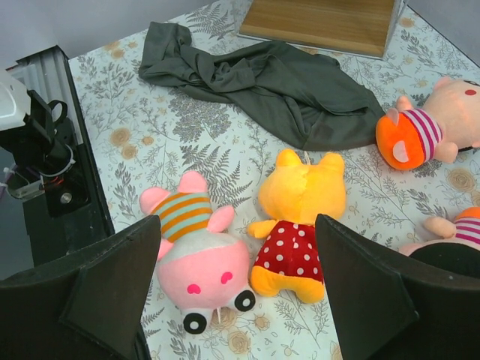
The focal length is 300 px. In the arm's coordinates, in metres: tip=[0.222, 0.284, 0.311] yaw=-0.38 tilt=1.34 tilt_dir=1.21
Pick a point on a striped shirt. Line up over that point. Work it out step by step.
Striped shirt: pixel (429, 131)
Where the gripper would land: (257, 287)
Error right in the picture ≈ 0.247 m
Error up in the picture ≈ 0.199 m
Picture right, in the arm's axes = (cos(yaw), sin(yaw)) = (cos(-0.38), sin(-0.38)) = (0.929, -0.371)
Picture up, in the arm's axes = (-sin(yaw), cos(yaw)) = (0.371, 0.929)
Move = error right · picture right + error up · picture up = 0.247 · (0.929, -0.371) + 0.199 · (0.371, 0.929) = (0.303, 0.093) m
Goal = tip + move = (0.222, 0.284) + (0.303, 0.093) = (0.525, 0.377) m
Length of the move = √(0.303² + 0.093²) = 0.317 m
Lined up to begin with (within 0.02 m)? 0.317 ≥ 0.02, so no
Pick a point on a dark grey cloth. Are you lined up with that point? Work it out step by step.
Dark grey cloth: pixel (297, 93)
Where the gripper would land: (257, 287)
Error right in the picture ≈ 0.076 m
Error up in the picture ≈ 0.317 m
Picture right, in the arm's axes = (cos(yaw), sin(yaw)) = (cos(-0.38), sin(-0.38)) = (0.929, -0.371)
Picture up, in the arm's axes = (-sin(yaw), cos(yaw)) = (0.371, 0.929)
Move = error right · picture right + error up · picture up = 0.076 · (0.929, -0.371) + 0.317 · (0.371, 0.929) = (0.188, 0.266) m
Goal = tip + move = (0.222, 0.284) + (0.188, 0.266) = (0.410, 0.550) m
Length of the move = √(0.188² + 0.266²) = 0.326 m
Lined up (within 0.02 m)? 0.326 ≥ 0.02, so no
